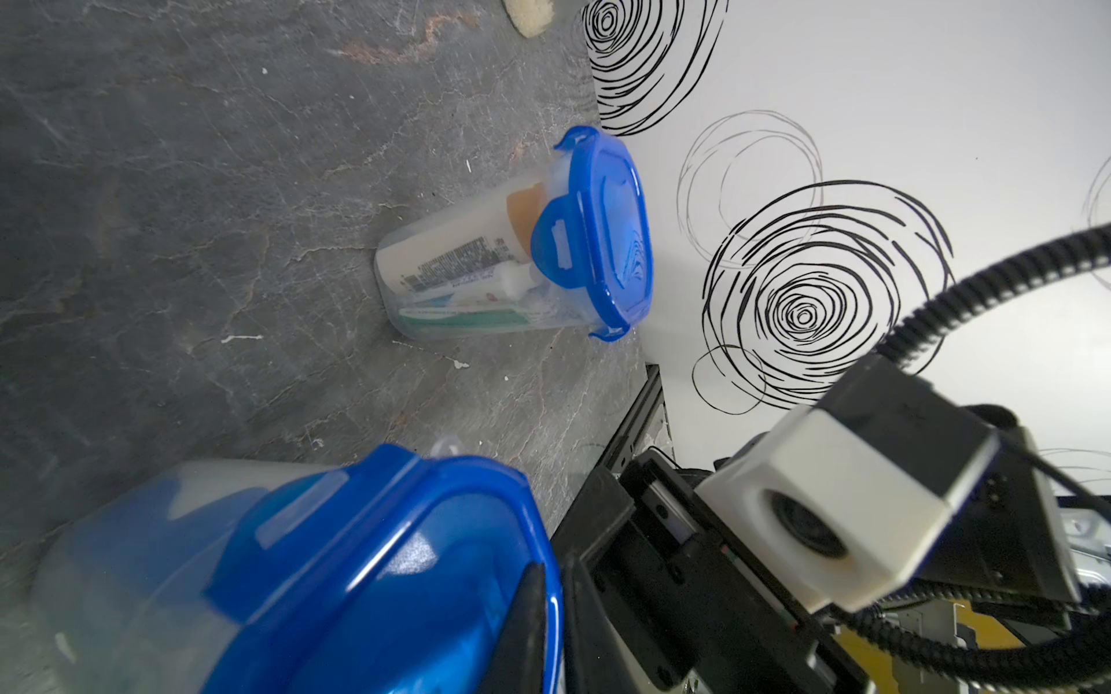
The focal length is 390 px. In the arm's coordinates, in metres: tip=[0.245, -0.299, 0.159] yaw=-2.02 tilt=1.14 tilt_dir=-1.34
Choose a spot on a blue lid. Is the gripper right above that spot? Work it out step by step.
Blue lid: pixel (592, 247)
Going straight down, the gripper lands at: (535, 567)
Error right in the image ≈ 0.047 m
Error up in the image ≈ 0.096 m
Image right, in the arm's axes = (cos(yaw), sin(yaw)) = (cos(-2.02), sin(-2.02)) = (-0.434, -0.901)
Image up, in the arm's axes = (-sin(yaw), cos(yaw)) = (0.901, -0.434)
Move = error right * image right + error up * image up = 0.047 * (-0.434, -0.901) + 0.096 * (0.901, -0.434) = (0.066, -0.084) m
Target = tip + move = (0.245, -0.299) + (0.066, -0.084) = (0.311, -0.383) m
Length of the move = sqrt(0.066^2 + (-0.084)^2) = 0.107 m
Lined up (within 0.02 m)? 0.107 >= 0.02, so no
